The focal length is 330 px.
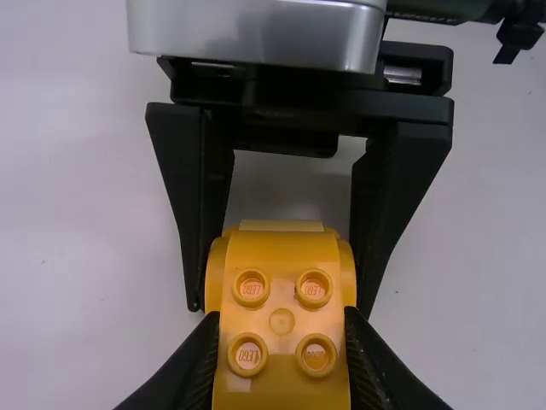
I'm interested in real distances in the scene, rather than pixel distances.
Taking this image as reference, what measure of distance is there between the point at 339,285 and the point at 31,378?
0.406 ft

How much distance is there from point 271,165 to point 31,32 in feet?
0.685

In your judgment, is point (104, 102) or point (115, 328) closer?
point (115, 328)

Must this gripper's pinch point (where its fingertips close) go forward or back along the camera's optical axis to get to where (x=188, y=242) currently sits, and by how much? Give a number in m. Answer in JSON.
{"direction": "forward", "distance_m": 0.021}

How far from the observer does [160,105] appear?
0.103 metres

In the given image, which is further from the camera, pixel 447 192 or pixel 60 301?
pixel 447 192

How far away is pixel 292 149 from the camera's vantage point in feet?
0.454

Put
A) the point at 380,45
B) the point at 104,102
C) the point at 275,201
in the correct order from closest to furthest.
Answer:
the point at 380,45 < the point at 275,201 < the point at 104,102

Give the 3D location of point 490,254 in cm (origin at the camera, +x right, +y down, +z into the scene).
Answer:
(10.0, 2.2, 15.8)

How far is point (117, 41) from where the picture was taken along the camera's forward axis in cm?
23.4

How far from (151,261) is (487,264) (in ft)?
0.512

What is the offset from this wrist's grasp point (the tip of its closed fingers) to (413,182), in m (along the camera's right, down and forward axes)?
(0.041, -0.043, 0.010)

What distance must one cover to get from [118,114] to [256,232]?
144 millimetres

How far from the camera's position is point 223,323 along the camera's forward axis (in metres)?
0.083

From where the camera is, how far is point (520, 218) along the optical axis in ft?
0.555

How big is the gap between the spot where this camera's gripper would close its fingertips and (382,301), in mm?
67

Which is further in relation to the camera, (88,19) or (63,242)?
(88,19)

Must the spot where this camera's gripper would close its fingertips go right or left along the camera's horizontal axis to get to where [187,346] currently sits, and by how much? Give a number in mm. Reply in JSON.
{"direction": "left", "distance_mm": 20}

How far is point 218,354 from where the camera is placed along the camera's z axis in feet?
0.265

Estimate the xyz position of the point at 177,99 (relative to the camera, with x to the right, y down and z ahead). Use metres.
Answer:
(-0.032, -0.033, 0.102)

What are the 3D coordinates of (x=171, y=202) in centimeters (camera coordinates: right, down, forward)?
(-3.6, -0.2, 11.2)

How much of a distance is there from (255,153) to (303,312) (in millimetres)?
116

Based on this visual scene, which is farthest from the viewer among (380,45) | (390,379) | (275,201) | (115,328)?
(275,201)

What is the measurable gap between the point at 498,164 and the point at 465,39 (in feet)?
0.394

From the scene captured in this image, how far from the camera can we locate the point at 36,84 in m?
0.209

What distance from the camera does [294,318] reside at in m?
0.084

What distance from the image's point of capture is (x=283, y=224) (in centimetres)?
11.9
